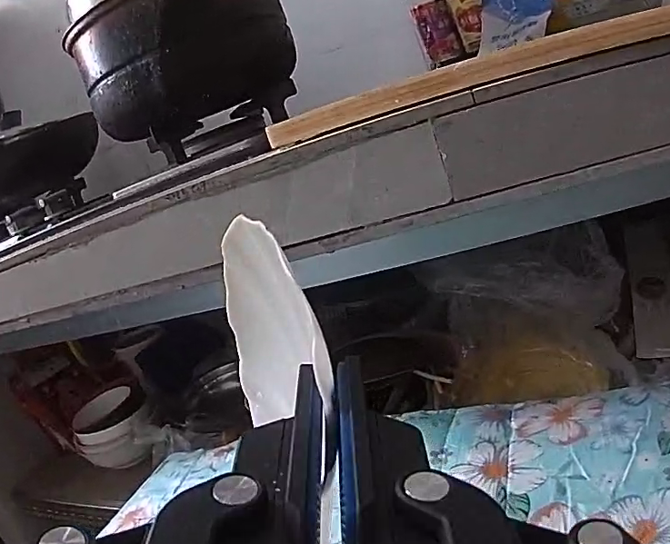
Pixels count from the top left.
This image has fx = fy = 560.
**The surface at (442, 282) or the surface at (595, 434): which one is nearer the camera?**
the surface at (595, 434)

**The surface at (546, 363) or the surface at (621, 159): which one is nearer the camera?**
the surface at (621, 159)

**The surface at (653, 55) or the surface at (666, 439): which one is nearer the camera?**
the surface at (653, 55)

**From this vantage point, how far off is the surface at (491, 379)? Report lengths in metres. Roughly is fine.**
0.62 metres

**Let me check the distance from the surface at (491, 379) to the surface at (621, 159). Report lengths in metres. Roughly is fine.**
0.36 metres

